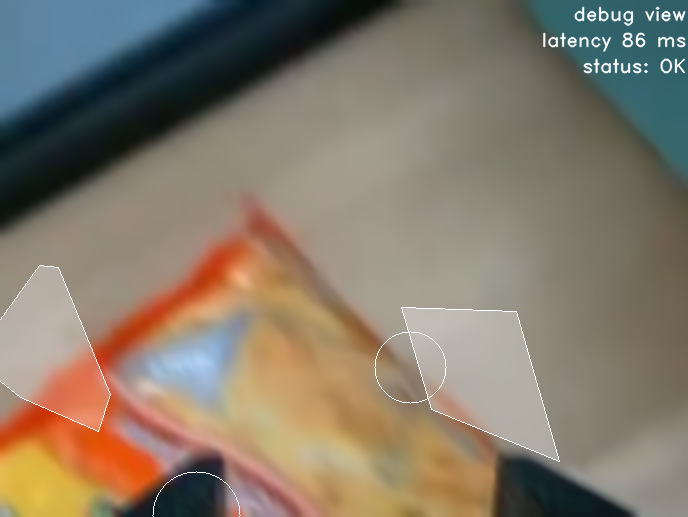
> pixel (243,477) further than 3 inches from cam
yep
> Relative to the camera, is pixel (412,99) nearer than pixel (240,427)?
nope
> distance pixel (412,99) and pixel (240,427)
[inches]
They're about 4.8 inches apart.
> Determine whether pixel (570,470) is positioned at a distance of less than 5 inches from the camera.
nope
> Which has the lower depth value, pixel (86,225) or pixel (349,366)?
Going with pixel (349,366).
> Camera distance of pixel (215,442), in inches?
It's 7.1 inches away.
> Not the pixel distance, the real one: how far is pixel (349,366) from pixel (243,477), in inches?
approx 1.4 inches
